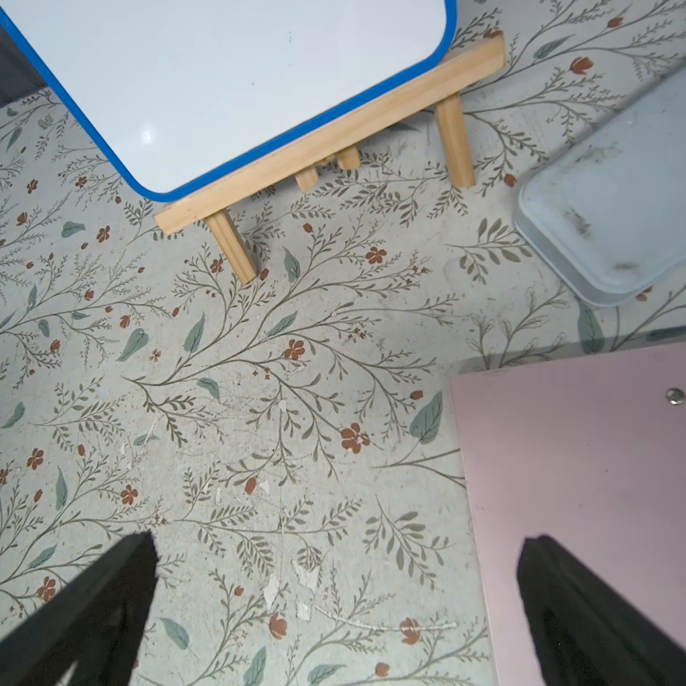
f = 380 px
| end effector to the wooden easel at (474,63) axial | 188 millimetres. |
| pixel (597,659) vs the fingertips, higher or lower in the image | Lower. |
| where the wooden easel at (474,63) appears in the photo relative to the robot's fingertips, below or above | Above. |
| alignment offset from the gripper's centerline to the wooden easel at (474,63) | Right: 70 millimetres, then up: 119 millimetres. |
